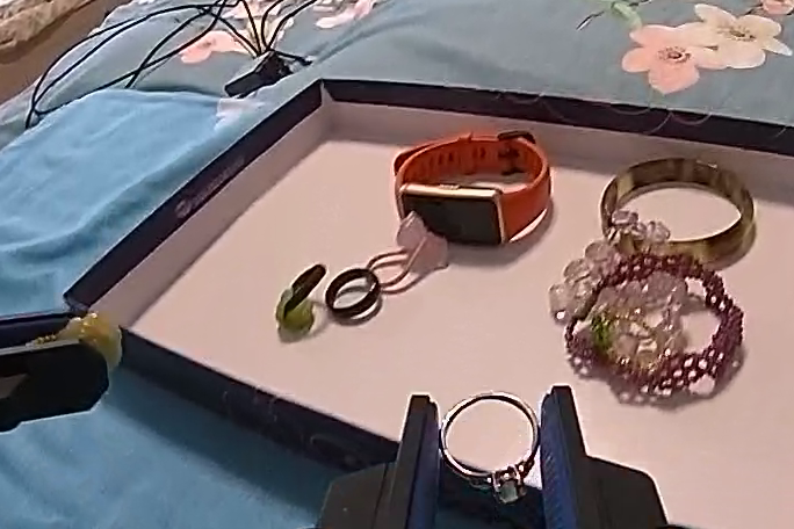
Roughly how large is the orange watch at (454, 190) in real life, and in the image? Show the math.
Real span ~ 6.2 cm
Edge pixels: (396, 194), (550, 185)
Apparent span = sqrt((550 - 396)**2 + (194 - 185)**2) = 154 px
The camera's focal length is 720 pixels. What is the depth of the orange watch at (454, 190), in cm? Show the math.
Distance from the camera = focal length * real span / apparent span = 720 * 6.2 / 154 = 29.0 cm
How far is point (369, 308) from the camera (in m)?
0.266
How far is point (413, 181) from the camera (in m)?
0.315
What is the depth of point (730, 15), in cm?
56.6
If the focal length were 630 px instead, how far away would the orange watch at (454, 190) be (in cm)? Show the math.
Distance from the camera = focal length * real span / apparent span = 630 * 6.2 / 154 = 25.4 cm
